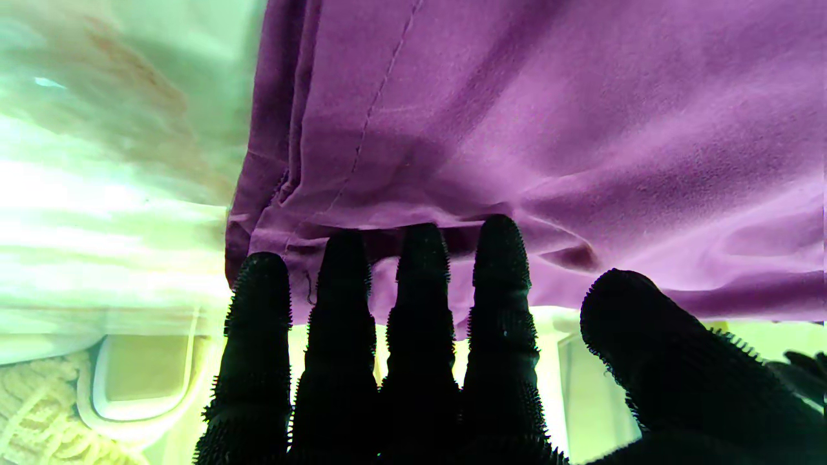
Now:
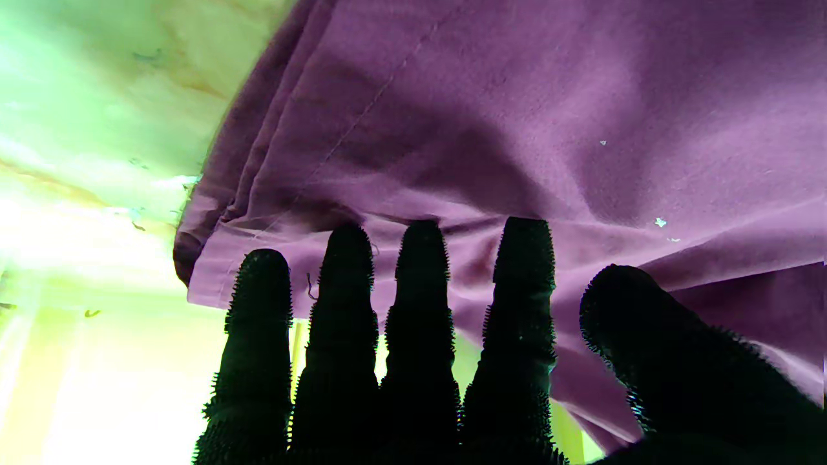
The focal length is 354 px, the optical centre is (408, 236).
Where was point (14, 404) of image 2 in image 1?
hidden
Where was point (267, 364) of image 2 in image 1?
on the gripper
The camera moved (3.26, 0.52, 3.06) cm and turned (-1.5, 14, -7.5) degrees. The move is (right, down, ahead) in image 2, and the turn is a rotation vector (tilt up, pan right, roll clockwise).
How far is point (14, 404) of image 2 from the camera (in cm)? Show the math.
Match in image 1: hidden, so can't triangulate
Depth by eye ≈ 37.5 cm
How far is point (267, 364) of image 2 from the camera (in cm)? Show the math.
Match in image 1: it moves with the camera, so can't triangulate
Depth by eye ≈ 9.2 cm
